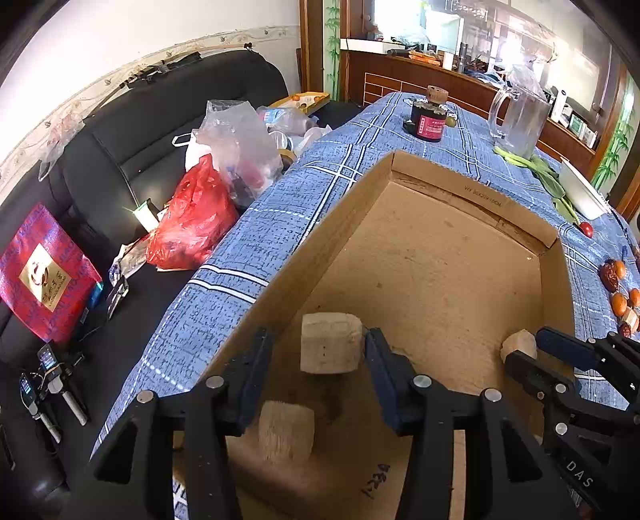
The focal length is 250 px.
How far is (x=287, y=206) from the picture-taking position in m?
0.211

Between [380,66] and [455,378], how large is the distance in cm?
117.3

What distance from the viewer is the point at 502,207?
7.38 inches

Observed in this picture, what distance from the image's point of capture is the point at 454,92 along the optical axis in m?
0.663

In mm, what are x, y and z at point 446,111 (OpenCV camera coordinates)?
(198, -245, 285)

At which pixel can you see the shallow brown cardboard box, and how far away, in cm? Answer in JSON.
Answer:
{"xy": [472, 192], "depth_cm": 20.0}

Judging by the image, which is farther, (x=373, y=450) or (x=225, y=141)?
(x=225, y=141)

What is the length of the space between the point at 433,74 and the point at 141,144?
111.0cm

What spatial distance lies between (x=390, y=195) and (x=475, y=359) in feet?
0.557

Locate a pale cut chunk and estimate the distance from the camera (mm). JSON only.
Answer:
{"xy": [331, 343], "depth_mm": 113}

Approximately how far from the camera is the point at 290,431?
0.093 metres

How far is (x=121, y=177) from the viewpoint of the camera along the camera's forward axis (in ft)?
1.862

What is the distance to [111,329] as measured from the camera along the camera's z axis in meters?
0.462

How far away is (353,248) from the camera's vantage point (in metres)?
0.189

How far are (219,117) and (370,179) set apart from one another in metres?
0.499

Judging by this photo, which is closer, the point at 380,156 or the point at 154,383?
the point at 154,383

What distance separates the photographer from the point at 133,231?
0.646 meters

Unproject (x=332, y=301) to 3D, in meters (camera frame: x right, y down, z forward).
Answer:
(0.009, 0.021, 0.162)

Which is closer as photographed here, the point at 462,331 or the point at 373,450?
the point at 373,450
